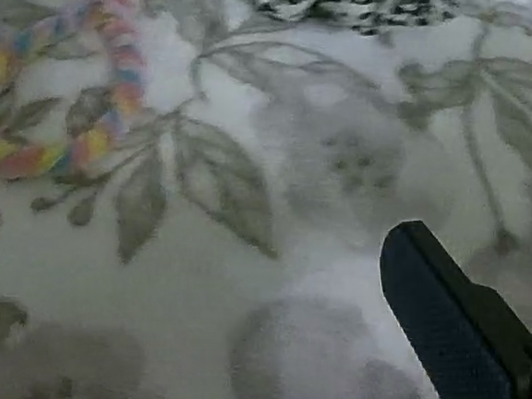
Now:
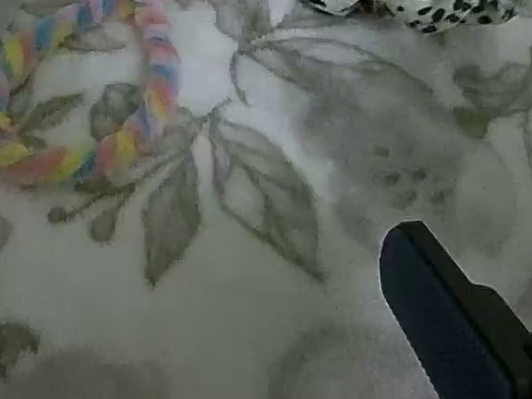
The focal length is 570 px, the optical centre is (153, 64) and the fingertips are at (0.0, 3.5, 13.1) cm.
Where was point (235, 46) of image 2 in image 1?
[196, 51]
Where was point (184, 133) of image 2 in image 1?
[151, 130]
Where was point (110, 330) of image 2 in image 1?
[89, 304]
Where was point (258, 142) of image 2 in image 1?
[216, 136]
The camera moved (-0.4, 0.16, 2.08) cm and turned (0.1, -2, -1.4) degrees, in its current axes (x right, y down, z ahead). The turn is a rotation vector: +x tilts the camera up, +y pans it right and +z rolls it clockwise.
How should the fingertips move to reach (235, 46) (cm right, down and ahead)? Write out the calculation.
Same point in image 1: (196, 51)
Lens distortion: small
With the camera's turn undone = (196, 51) rotated by (-0.1, 2, 1.4) degrees = (216, 53)
Shift in x = 216 − 235 = -19 px
Pixels from centre = 216 − 153 = 63 px
Depth = (focal length × move right − pixels from centre × move ahead) / shift = (570 × (-0.4) − 63 × 2.08) / (-19) = (-228 − 131.04) / (-19) = -359.04 / (-19) = 18.9 cm
Right of the camera = (x − centre x) × depth / focal length = (235 − 153) × 18.9 / 570 = 2.7 cm
Down from the camera = (y − centre y) × depth / focal length = (46 − 64) × 18.9 / 570 = -0.6 cm
From the fingertips = (right, down, depth) − fingertips = (2.7, -0.6, 18.9) − (0.0, 3.5, 13.1) = (2.7, -4.1, 5.8) cm
Would closing now pinch that exact spot? no
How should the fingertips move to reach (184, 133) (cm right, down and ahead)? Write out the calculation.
Same point in image 1: (151, 130)
Lens distortion: small
With the camera's turn undone = (151, 130) rotated by (-0.1, 2, 1.4) degrees = (169, 131)
Shift in x = 169 − 184 = -15 px
Pixels from centre = 169 − 153 = 16 px
Depth = (focal length × move right − pixels from centre × move ahead) / shift = (570 × (-0.4) − 16 × 2.08) / (-15) = (-228 − 33.28) / (-15) = -261.28 / (-15) = 17.4 cm
Right of the camera = (x − centre x) × depth / focal length = (184 − 153) × 17.4 / 570 = 0.9 cm
Down from the camera = (y − centre y) × depth / focal length = (133 − 64) × 17.4 / 570 = 2.1 cm
From the fingertips = (right, down, depth) − fingertips = (0.9, 2.1, 17.4) − (0.0, 3.5, 13.1) = (0.9, -1.4, 4.3) cm
Would closing now pinch that exact spot? no
